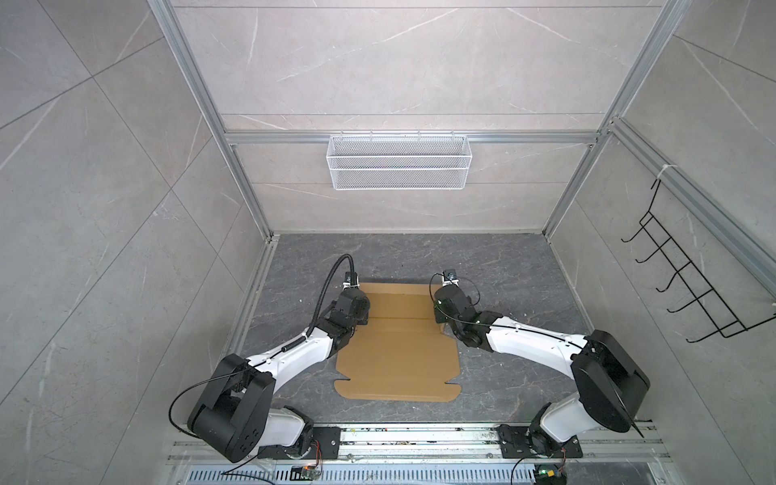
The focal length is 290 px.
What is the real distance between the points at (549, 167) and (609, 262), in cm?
38.0
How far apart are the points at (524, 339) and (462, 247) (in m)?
0.675
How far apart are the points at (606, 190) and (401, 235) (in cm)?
72.5
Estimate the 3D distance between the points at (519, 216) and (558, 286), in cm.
32.6
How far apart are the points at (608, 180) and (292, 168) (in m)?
1.054
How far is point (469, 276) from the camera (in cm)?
109.5
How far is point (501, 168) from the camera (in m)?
1.051
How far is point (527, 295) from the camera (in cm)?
105.0
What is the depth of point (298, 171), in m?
1.041
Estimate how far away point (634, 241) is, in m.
0.829
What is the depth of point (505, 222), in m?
1.246
